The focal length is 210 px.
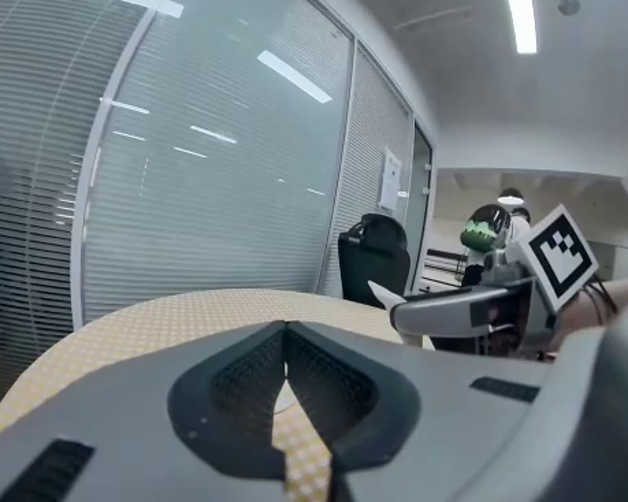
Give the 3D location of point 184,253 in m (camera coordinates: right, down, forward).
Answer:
(-0.435, 0.019, 0.613)

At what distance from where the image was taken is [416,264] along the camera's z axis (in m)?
2.675

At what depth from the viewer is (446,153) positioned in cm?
245.1

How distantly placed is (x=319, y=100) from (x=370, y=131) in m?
0.514

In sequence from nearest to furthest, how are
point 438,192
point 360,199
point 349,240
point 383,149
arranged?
point 349,240
point 360,199
point 383,149
point 438,192

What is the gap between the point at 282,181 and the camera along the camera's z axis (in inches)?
33.17

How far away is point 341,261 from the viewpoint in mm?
1137

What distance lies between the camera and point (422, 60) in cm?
191.2

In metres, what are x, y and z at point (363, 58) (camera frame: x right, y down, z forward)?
(0.410, -1.330, 1.097)

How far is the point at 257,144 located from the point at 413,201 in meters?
2.221

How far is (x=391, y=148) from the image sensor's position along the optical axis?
1.532 meters

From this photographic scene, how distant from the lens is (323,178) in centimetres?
102.3

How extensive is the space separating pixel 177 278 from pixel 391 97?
1.977 m

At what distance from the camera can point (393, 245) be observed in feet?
2.487

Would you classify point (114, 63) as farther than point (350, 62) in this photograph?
No

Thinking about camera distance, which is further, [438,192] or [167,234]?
[438,192]

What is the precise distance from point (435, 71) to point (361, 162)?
8.659 ft

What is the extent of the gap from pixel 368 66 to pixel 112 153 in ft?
5.422

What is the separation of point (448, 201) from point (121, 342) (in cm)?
376.9

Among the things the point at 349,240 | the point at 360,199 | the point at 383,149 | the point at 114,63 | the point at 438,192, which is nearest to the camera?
the point at 114,63

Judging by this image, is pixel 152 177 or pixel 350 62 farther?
pixel 350 62

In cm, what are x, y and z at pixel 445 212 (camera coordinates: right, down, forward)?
(206.7, -54.1, 301.9)

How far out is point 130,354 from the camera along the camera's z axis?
24.9 cm
